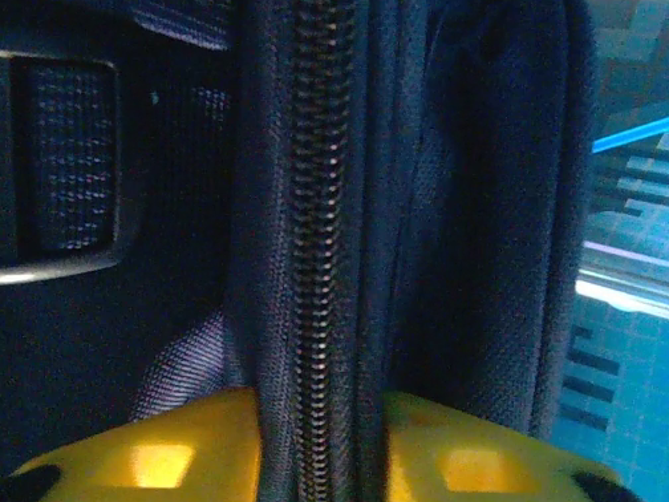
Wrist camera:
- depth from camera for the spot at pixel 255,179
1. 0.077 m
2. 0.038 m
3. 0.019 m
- 1
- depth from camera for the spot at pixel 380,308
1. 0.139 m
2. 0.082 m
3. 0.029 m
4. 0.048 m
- 2
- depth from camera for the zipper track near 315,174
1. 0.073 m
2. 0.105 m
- 1
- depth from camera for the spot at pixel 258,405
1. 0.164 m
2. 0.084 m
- 2
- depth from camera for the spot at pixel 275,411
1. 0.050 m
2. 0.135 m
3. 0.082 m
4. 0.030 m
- 3
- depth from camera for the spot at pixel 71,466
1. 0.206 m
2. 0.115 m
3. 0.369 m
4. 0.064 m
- 4
